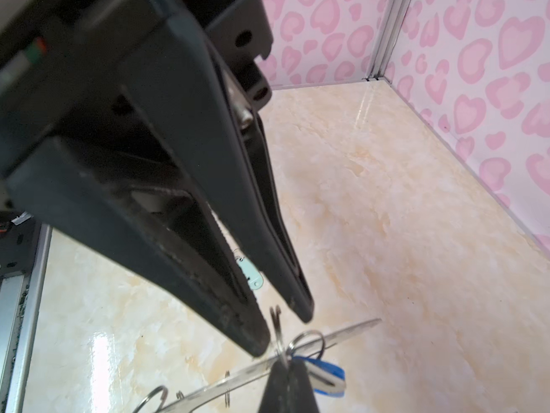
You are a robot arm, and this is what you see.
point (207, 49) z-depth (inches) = 2.6
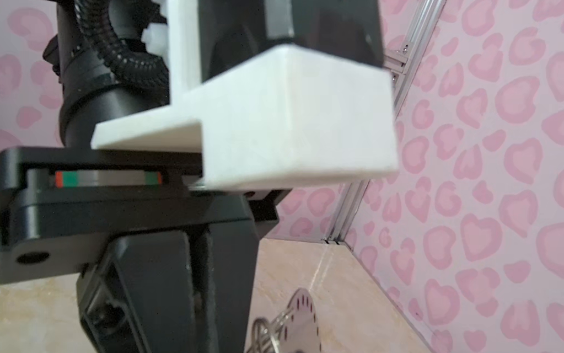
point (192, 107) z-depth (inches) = 3.0
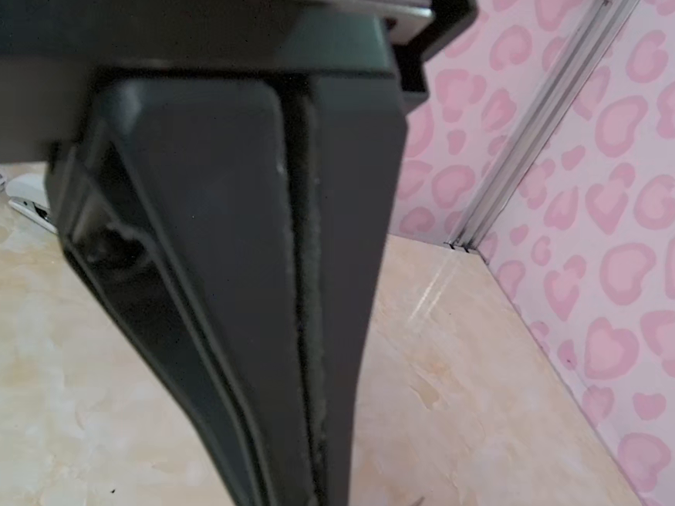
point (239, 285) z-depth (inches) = 2.8
